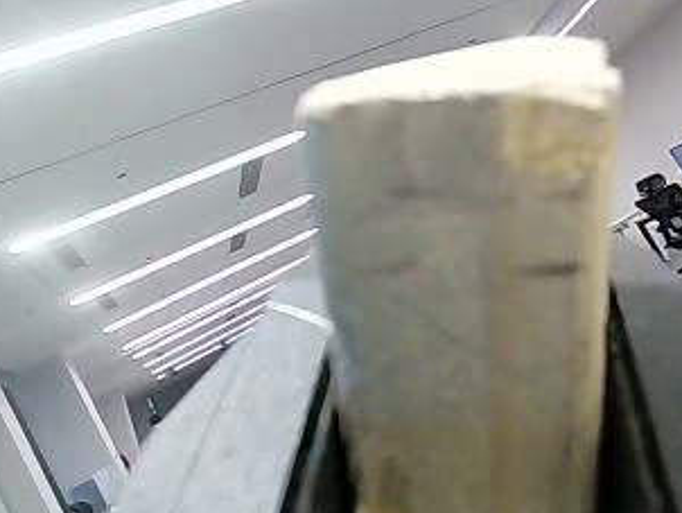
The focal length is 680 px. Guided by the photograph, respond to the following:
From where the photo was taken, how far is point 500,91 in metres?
0.05

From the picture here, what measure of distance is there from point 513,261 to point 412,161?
0.01 m

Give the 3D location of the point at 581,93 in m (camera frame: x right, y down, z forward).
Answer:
(0.020, -0.014, 0.054)

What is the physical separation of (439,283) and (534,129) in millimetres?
16

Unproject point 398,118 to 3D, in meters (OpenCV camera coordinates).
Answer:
(0.005, -0.011, 0.056)

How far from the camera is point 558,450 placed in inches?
2.46

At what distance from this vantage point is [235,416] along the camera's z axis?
67 millimetres

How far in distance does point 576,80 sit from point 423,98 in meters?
0.01

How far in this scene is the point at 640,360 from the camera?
2.42 inches

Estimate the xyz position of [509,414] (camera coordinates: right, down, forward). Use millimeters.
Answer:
(15, 14, 62)

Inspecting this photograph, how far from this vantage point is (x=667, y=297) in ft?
0.22

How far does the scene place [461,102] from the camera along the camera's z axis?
55 mm

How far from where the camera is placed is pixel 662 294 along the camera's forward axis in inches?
2.66

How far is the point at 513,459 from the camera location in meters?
0.06

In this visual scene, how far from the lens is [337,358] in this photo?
0.07 meters
